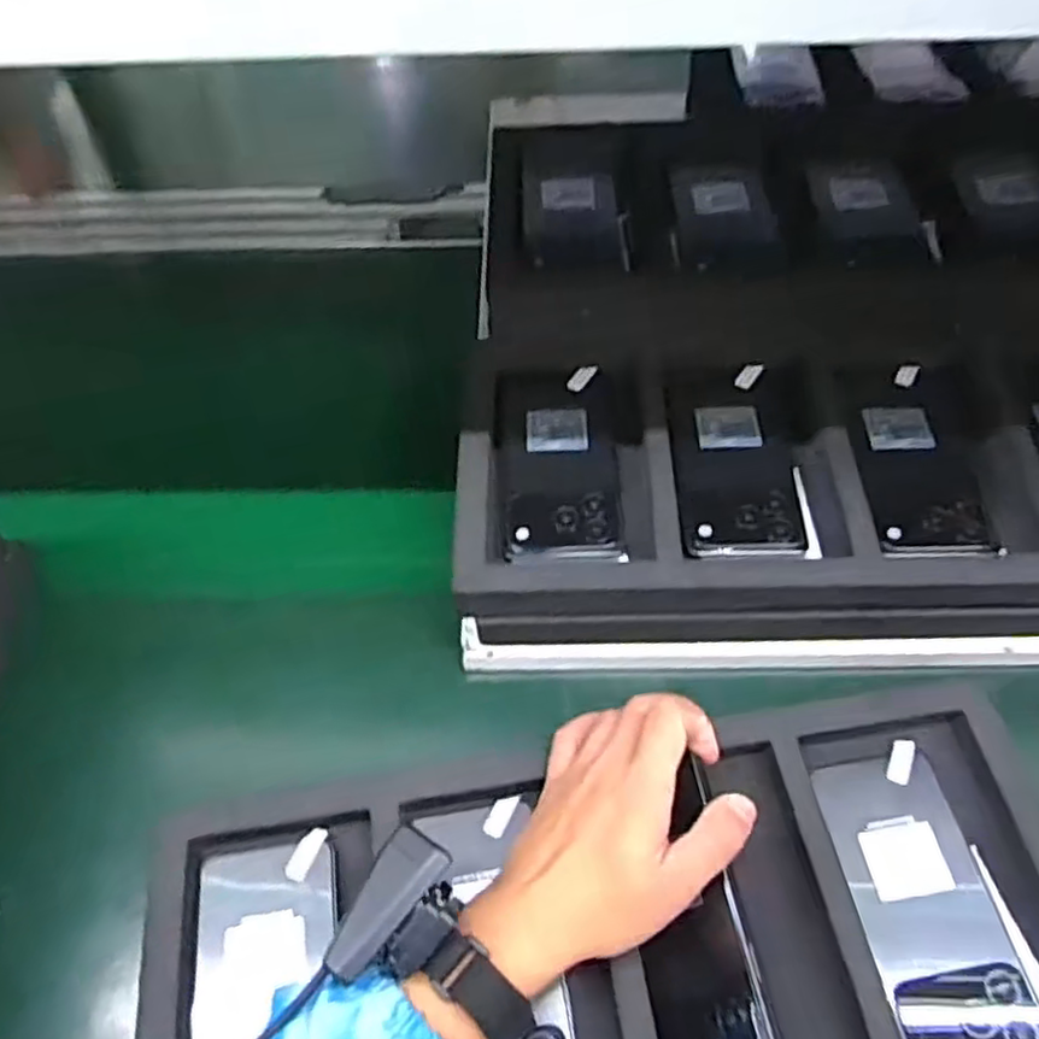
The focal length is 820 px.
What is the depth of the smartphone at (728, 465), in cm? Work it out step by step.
Edges: (724, 370), (747, 556)
Real size across the line of sight ~ 12.0 cm
Size in the image = sqrt((747 - 724)**2 + (556 - 370)**2) = 187 px
Depth = focal length * real size / size in the image = 820 * 12.0 / 187 = 52.6 cm
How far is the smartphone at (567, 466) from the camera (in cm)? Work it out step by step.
Edges: (549, 372), (563, 558)
Real size across the line of sight ~ 12.0 cm
Size in the image = sqrt((563 - 549)**2 + (558 - 372)**2) = 187 px
Depth = focal length * real size / size in the image = 820 * 12.0 / 187 = 52.6 cm
